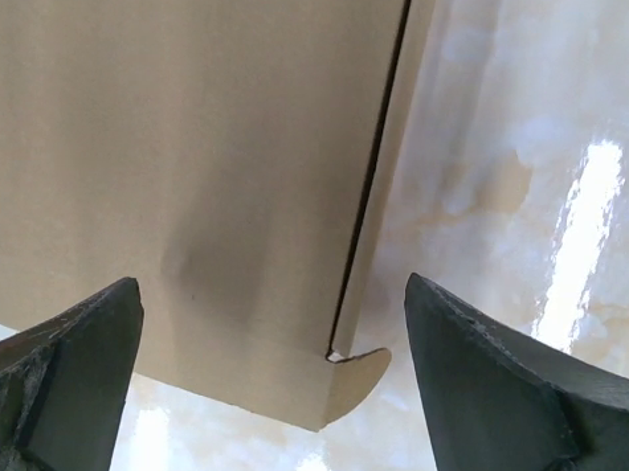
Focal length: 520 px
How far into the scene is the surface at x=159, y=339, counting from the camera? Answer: approximately 16.9 centimeters
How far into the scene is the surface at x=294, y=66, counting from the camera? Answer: approximately 14.2 centimeters
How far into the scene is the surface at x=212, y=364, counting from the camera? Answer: approximately 16.6 centimeters
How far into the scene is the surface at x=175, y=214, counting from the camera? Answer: approximately 15.8 centimeters
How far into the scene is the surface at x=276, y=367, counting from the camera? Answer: approximately 16.2 centimeters
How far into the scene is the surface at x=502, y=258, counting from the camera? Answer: approximately 16.9 centimeters
